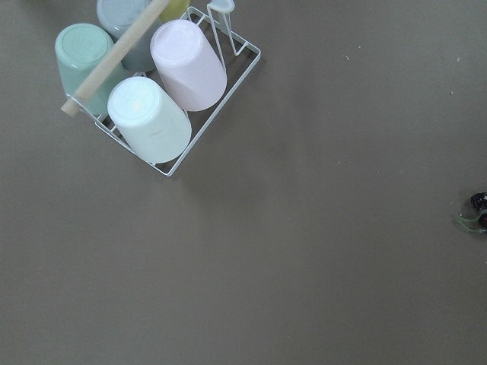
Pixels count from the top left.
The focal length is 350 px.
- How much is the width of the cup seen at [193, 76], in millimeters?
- Close to 63 mm.
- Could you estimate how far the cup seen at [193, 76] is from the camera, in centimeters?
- It's roughly 37.4 cm from the lens.
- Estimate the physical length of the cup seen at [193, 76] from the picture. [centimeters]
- About 9.9 cm, I think.
